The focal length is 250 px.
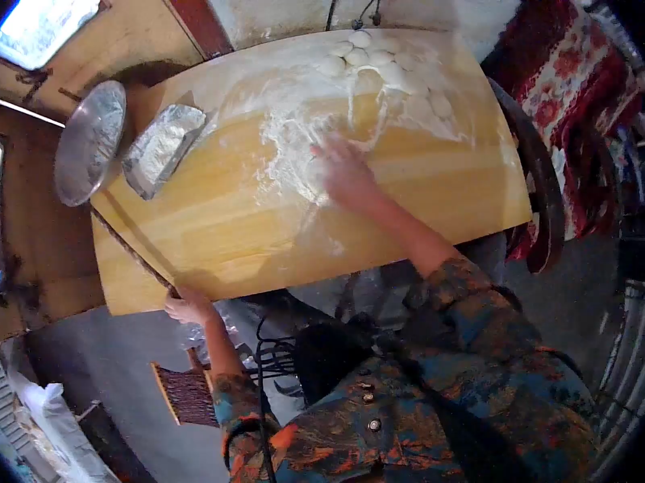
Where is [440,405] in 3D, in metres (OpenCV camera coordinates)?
(0.114, 0.155, 0.179)

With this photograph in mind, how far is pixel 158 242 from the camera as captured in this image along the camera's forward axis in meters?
0.476

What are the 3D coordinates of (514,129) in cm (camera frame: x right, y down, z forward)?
(54.1, -30.9, 48.4)

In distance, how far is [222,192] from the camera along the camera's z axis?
0.470m

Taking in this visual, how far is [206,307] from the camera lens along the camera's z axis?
1.451ft

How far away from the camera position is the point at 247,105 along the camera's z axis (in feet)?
1.531

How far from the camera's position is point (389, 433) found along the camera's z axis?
0.179 meters

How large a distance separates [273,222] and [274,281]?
11.5 cm

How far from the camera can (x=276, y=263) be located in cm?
46.8

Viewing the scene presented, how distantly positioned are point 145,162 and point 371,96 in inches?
20.97

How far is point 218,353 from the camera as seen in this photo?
0.397m

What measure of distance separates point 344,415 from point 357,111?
53.4 centimetres

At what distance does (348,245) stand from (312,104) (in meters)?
0.307

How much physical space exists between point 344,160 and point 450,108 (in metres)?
0.329

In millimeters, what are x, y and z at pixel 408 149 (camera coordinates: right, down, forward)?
(185, -195, 485)

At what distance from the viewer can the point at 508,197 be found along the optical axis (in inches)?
19.16

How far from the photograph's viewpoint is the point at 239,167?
471 mm
